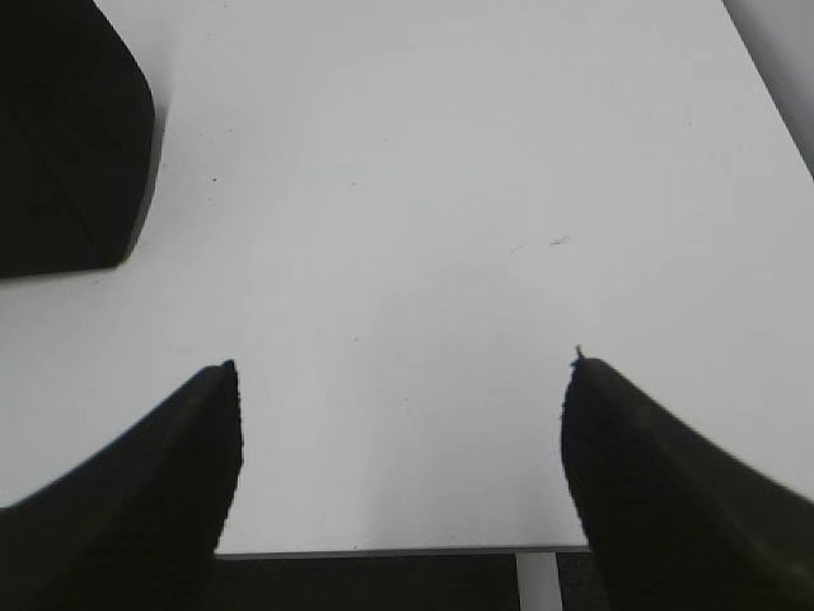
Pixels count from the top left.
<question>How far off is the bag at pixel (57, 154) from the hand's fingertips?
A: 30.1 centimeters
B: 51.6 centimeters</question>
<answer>A: 30.1 centimeters</answer>
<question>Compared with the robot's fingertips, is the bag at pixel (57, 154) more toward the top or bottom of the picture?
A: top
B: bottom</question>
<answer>A: top</answer>
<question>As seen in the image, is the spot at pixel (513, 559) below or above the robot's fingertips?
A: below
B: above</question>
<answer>A: below</answer>
